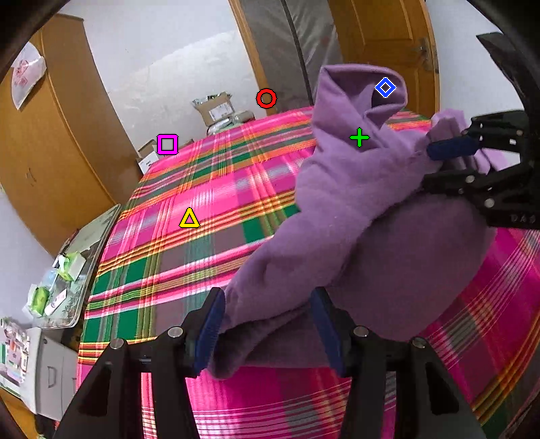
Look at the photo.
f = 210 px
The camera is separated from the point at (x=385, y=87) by 16.1 cm.
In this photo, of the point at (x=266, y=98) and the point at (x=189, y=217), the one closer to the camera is the point at (x=189, y=217).
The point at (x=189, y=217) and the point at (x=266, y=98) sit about 126.3 cm from each other.
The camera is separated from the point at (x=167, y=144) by 120.6 cm.
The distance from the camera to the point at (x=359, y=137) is 20.2 cm.
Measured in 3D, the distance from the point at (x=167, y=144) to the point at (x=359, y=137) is 138.9 cm.
